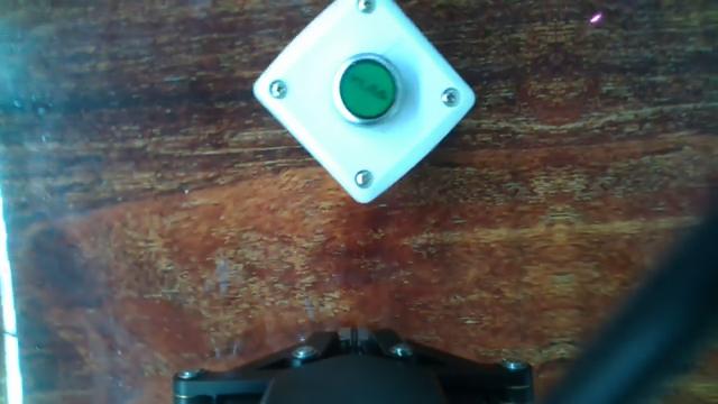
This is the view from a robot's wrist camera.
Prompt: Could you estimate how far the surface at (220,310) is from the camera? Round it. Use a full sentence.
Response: The range from the camera to the surface at (220,310) is 30 centimeters.

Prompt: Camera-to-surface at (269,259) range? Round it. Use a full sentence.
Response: Judging by eye, the surface at (269,259) is 29 centimeters from the camera.

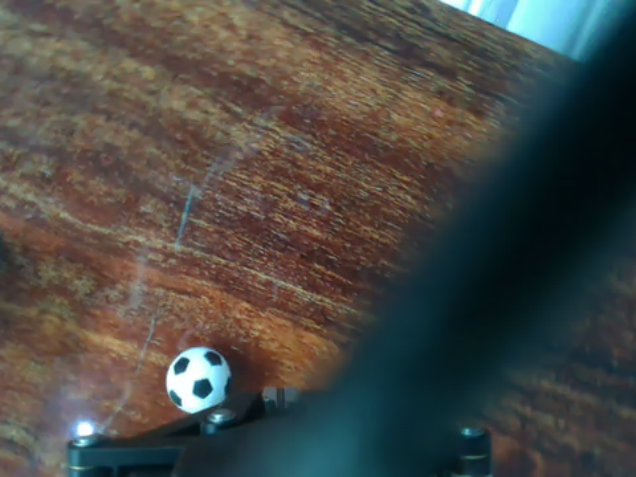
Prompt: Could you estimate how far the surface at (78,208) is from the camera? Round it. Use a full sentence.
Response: The range from the camera to the surface at (78,208) is 33 centimeters.

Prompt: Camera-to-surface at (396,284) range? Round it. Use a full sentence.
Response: Judging by eye, the surface at (396,284) is 35 centimeters from the camera.

